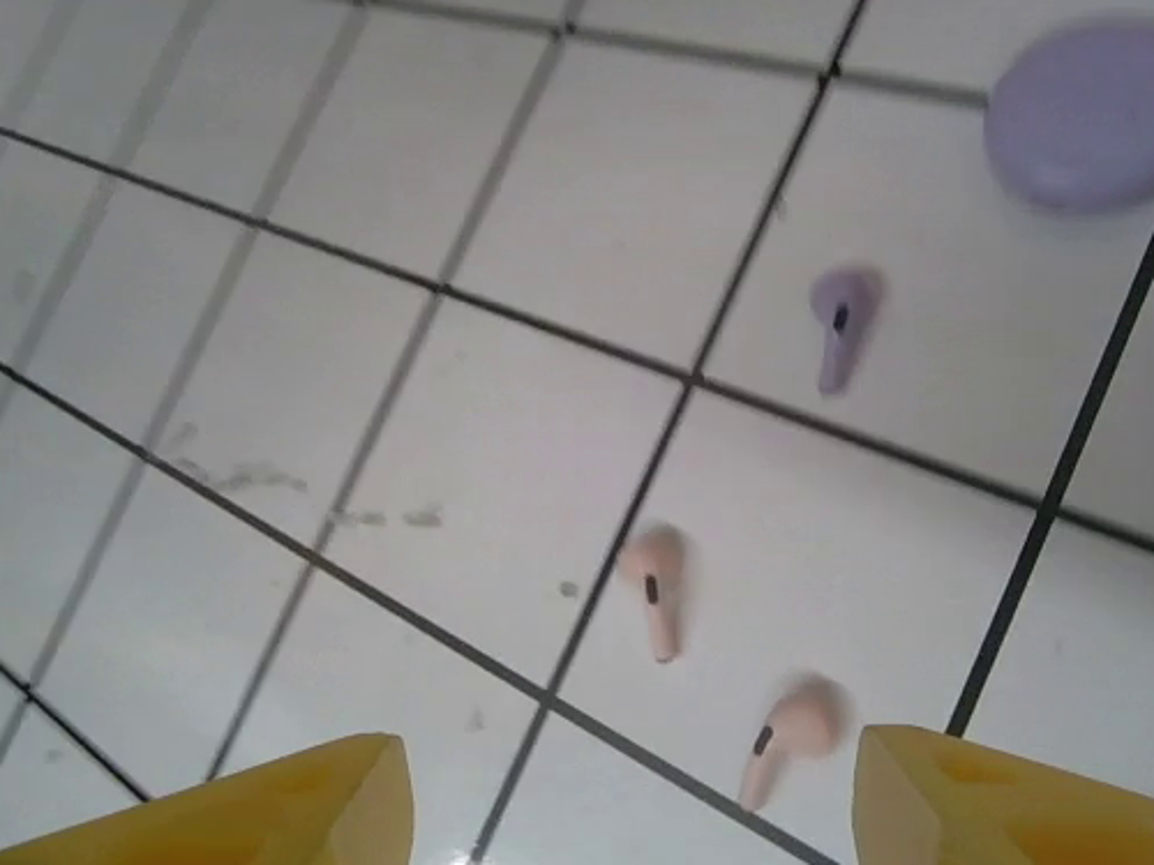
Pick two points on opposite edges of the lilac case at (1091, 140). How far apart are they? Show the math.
Real size ≈ 4.9 cm
Endpoints: (1076, 215), (1116, 18)
Apparent size = √((1116 − 1076)² + (215 − 18)²) = 201 px
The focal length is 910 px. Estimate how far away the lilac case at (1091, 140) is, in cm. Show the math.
Depth = focal length × real size / apparent size = 910 × 4.9 / 201 = 22.2 cm
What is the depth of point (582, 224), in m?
0.293
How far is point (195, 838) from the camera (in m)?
0.070
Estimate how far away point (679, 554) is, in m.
0.252
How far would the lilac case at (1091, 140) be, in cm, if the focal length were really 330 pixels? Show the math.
Depth = focal length × real size / apparent size = 330 × 4.9 / 201 = 8.0 cm
